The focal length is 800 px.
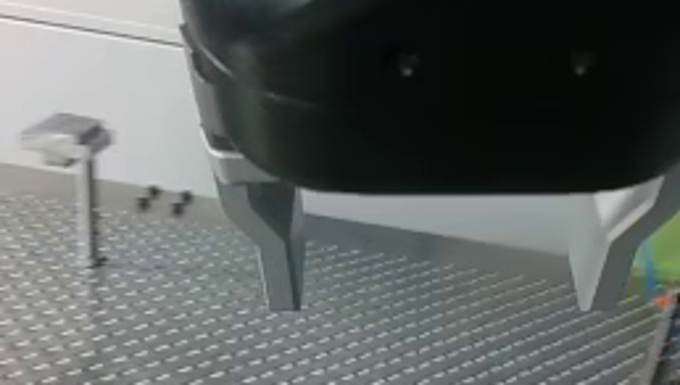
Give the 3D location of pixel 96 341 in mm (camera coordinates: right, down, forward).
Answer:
(-155, 95, 512)

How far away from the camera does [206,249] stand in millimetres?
650

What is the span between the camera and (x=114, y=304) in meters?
0.56

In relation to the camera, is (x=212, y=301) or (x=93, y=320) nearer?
(x=93, y=320)

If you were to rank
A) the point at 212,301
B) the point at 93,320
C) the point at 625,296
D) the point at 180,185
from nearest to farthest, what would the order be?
the point at 93,320
the point at 212,301
the point at 625,296
the point at 180,185

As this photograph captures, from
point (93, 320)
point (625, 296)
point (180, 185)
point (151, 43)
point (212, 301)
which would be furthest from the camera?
point (180, 185)

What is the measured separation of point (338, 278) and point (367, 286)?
0.02 m

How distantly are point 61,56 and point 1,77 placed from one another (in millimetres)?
103

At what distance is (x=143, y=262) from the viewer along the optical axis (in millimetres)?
618

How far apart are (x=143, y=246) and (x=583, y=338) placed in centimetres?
35.0

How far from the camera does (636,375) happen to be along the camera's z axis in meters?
0.55

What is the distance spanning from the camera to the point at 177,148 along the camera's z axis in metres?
1.23

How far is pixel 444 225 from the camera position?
1.23 meters

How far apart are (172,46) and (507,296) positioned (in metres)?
0.71

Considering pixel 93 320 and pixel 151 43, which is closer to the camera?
pixel 93 320

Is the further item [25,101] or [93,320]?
[25,101]

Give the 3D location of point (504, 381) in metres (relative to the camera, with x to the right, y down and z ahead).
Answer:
(0.111, 0.127, 0.527)

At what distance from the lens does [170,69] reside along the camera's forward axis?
46.67 inches

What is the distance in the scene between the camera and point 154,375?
485mm

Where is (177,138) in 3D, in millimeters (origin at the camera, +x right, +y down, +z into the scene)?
(-242, -80, 1224)

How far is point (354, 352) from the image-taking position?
1.756 ft

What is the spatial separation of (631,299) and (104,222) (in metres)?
0.45

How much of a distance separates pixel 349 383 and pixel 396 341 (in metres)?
0.07
